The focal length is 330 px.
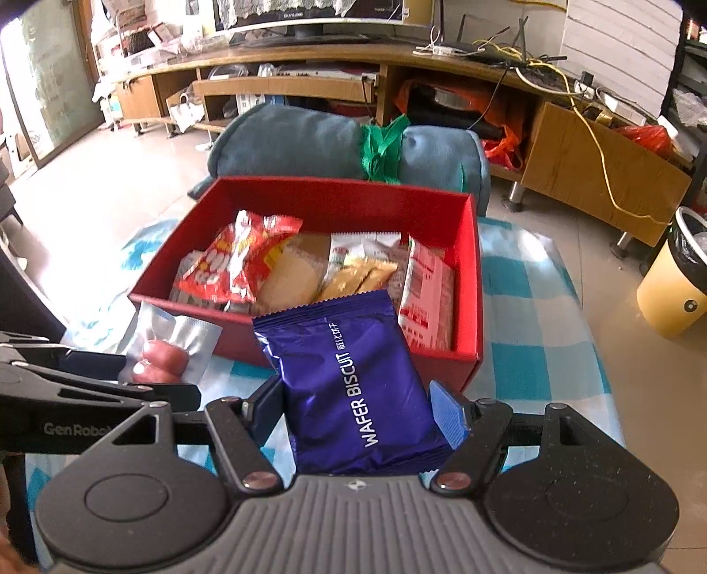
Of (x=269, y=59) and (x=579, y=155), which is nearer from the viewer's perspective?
(x=579, y=155)

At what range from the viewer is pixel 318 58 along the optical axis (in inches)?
26.39

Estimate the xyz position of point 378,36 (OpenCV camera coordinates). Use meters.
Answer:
(0.071, -0.903, 0.820)

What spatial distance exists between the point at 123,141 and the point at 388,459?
210.7cm

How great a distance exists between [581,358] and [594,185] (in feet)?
1.97

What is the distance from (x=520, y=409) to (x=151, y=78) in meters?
1.66

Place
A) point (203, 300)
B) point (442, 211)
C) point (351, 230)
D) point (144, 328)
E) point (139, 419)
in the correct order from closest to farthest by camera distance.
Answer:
1. point (139, 419)
2. point (144, 328)
3. point (203, 300)
4. point (442, 211)
5. point (351, 230)

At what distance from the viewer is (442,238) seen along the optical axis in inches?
13.29

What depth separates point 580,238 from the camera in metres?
0.80

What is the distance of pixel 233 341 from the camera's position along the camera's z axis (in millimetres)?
240

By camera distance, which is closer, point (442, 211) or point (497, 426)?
point (497, 426)

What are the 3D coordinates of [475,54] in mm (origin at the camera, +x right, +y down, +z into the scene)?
(296, -630, 599)

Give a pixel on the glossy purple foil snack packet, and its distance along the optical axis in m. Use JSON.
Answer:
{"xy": [354, 380], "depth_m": 0.137}

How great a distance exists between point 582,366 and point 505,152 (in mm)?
673

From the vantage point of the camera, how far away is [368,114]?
0.92 metres

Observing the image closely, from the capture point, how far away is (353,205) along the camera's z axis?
0.33 m

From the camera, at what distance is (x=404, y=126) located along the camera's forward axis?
0.36 metres

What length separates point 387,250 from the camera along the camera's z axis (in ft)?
1.00
